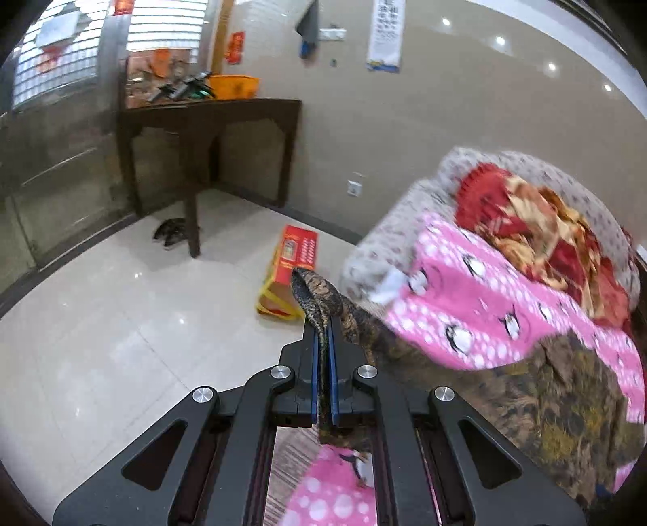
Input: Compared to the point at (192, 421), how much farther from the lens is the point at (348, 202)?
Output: approximately 1.337 meters
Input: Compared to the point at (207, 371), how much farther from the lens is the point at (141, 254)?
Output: approximately 0.368 meters
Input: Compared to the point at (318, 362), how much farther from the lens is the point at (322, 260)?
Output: approximately 1.272 meters
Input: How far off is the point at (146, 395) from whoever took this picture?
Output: approximately 0.630 meters
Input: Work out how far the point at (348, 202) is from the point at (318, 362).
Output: approximately 1.366 meters
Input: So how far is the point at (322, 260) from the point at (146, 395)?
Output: approximately 1.078 meters
